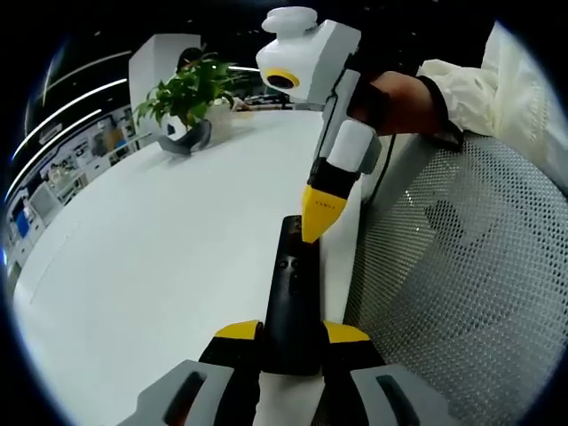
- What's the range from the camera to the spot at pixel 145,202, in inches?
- About 10.4 inches
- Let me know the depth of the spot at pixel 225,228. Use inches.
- About 8.2 inches
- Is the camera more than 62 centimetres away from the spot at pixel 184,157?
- No
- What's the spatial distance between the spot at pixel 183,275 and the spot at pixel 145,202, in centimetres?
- About 22.0 centimetres
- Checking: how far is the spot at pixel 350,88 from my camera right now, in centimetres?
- About 8.8 centimetres
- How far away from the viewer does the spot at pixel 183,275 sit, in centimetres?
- About 15.6 centimetres
